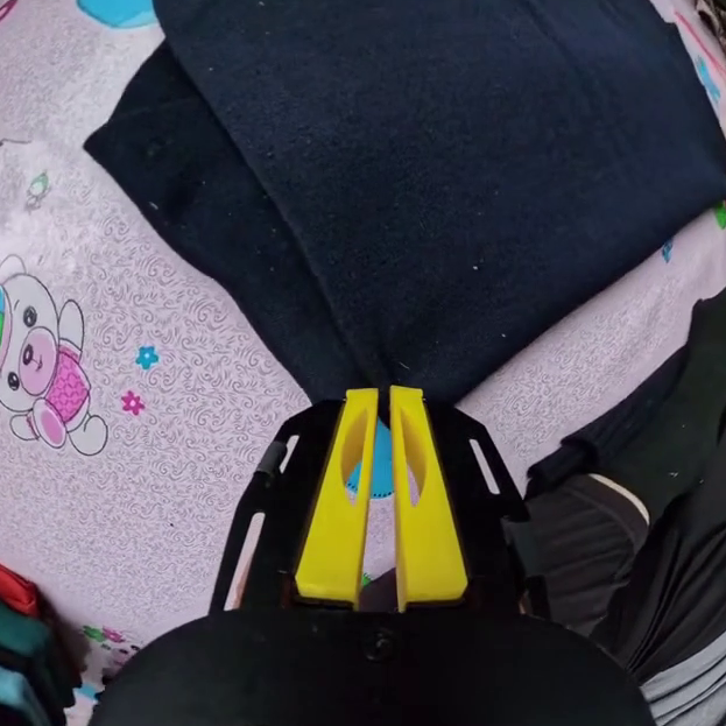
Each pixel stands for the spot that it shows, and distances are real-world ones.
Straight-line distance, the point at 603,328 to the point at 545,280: 10.6 centimeters.
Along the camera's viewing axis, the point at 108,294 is 19.4 centimeters out.
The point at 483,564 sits 6.1 centimeters from the camera.
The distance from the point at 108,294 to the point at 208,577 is 28.2 centimeters.
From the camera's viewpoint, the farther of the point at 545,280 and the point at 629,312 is the point at 629,312.
